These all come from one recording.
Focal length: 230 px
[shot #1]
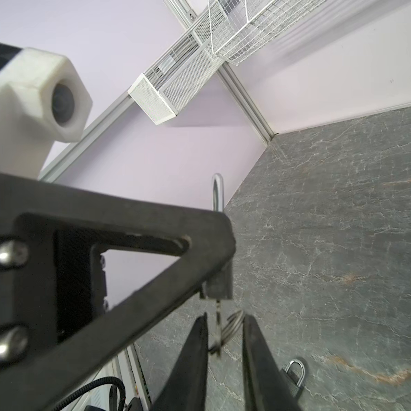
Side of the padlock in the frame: right.
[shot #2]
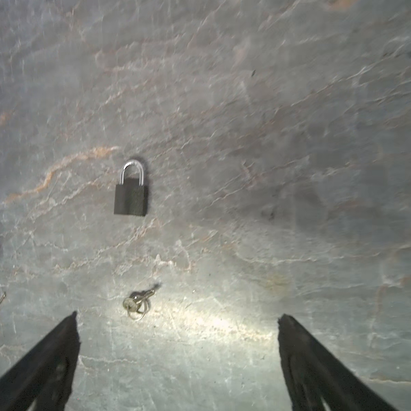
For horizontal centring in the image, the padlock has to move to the right.
